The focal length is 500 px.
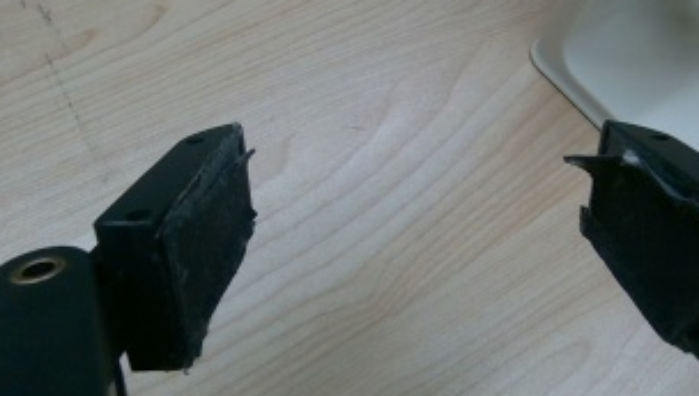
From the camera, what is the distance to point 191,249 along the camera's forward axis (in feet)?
0.271

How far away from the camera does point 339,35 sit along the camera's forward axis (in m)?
0.241

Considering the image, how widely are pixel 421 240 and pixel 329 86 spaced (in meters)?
0.083

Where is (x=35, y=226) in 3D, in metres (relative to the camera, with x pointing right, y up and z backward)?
(-0.115, -0.010, -0.193)

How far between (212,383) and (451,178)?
0.118 m

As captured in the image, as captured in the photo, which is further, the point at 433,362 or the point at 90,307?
the point at 433,362

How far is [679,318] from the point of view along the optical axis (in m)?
0.078

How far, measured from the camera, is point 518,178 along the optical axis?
0.689 feet

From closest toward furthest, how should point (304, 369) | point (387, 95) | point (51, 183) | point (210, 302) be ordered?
1. point (210, 302)
2. point (304, 369)
3. point (51, 183)
4. point (387, 95)

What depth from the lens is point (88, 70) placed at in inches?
8.88

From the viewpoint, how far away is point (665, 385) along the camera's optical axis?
175mm

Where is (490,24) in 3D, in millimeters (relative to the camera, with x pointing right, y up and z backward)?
(74, 90, -250)

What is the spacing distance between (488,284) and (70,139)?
0.177 meters

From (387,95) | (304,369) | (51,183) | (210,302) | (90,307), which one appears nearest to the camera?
(90,307)

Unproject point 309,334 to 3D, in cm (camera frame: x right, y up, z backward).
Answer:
(-1.4, -4.8, -18.0)

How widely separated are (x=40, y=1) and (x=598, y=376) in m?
0.291

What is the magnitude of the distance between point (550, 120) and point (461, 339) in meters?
0.111

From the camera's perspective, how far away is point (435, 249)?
0.195m

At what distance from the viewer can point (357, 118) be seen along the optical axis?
220 millimetres

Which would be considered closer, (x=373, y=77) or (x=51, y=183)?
(x=51, y=183)

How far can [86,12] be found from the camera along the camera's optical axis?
0.240 meters

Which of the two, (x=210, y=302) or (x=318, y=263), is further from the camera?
(x=318, y=263)

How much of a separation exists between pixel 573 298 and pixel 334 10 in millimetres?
174
